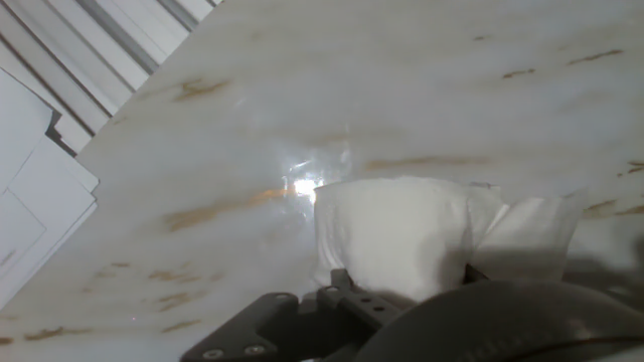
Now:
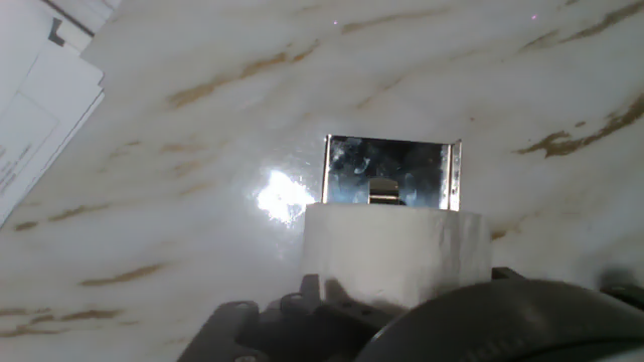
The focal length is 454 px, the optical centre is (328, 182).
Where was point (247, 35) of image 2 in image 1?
[256, 157]
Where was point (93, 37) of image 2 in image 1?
[92, 137]
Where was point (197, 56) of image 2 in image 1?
[200, 175]
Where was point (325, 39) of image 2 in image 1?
[342, 173]
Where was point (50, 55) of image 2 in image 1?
[45, 153]
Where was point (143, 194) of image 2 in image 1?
[125, 323]
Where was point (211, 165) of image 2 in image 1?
[202, 300]
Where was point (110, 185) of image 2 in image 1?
[92, 308]
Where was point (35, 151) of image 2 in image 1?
[19, 258]
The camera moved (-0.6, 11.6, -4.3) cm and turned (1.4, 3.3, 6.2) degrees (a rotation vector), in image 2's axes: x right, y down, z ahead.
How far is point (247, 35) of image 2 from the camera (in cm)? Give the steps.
Same point in image 1: (256, 157)
Lens distortion: small
Without the rotation = (256, 157) rotated by (-1.4, -3.3, -6.2) degrees = (227, 177)
Parallax in y = 177 − 35 = 142 px
Pixels from centre = 177 − 182 = -5 px
Depth = (focal length × move down − pixels from centre × move ahead) ÷ parallax = (454 × 11.6 − (-5) × (-4.3)) ÷ 142 = (5266.4 − 21.5) ÷ 142 = 5244.9 ÷ 142 = 36.9 cm
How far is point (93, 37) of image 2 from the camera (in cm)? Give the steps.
Same point in image 1: (92, 137)
Lens distortion: small
Without the rotation = (92, 137) rotated by (-1.4, -3.3, -6.2) degrees = (55, 175)
Parallax in y = 175 − 37 = 138 px
Pixels from centre = 175 − 182 = -7 px
Depth = (focal length × move down − pixels from centre × move ahead) ÷ parallax = (454 × 11.6 − (-7) × (-4.3)) ÷ 138 = (5266.4 − 30.1) ÷ 138 = 5236.3 ÷ 138 = 37.9 cm
